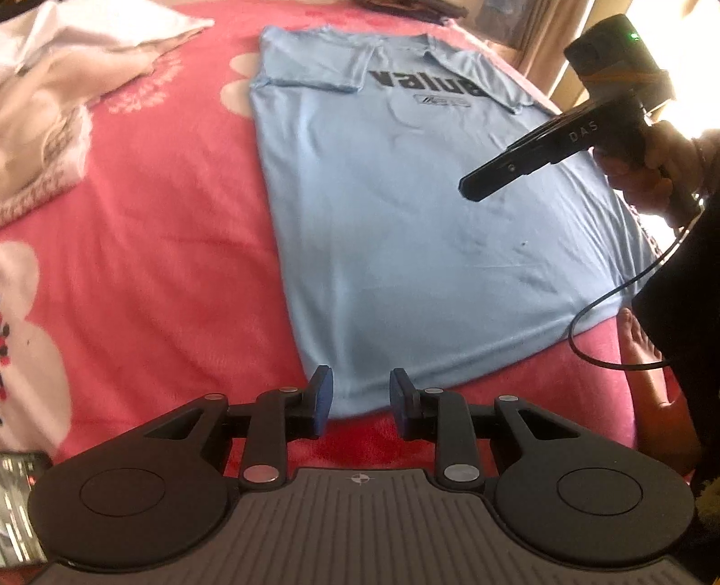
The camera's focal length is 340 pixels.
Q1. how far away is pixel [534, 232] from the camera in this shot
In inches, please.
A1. 11.3

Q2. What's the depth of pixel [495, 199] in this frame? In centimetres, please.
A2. 29.8

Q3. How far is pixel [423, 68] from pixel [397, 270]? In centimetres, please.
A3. 38.5

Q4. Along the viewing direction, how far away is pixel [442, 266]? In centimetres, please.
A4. 24.2

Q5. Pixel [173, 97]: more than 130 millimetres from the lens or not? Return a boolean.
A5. True

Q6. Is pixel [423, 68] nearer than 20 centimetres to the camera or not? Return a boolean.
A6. False

